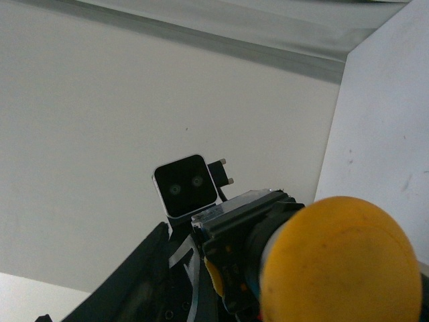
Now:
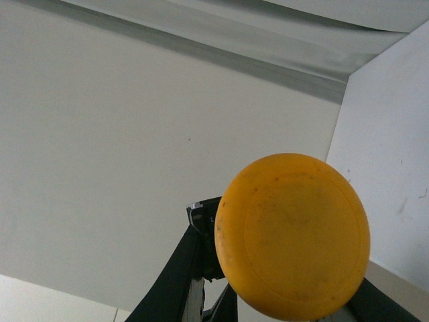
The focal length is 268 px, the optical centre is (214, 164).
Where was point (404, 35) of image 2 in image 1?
[403, 5]
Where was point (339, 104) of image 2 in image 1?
[338, 85]
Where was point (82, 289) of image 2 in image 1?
[88, 284]
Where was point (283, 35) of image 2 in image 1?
[277, 15]
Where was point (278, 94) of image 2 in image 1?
[275, 77]
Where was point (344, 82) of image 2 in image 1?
[343, 61]
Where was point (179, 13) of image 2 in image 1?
out of view
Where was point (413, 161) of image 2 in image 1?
[417, 135]
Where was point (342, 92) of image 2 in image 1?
[340, 72]
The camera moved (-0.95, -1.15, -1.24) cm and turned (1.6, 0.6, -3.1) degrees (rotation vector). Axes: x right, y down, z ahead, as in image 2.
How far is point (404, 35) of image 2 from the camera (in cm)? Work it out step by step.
Same point in image 1: (403, 5)
Lens distortion: small
Corrected for the turn = (403, 5) rotated by (-1.6, -0.6, 3.1) degrees = (404, 26)
Parallax in y = 26 − 35 = -9 px, too small to triangulate
Depth ≈ 57.6 cm
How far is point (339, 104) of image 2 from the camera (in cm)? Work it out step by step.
Same point in image 1: (338, 85)
Lens distortion: small
Corrected for the turn = (338, 85) rotated by (-1.6, -0.6, 3.1) degrees = (338, 100)
Parallax in y = 100 − 104 = -4 px, too small to triangulate
Depth ≈ 80.9 cm
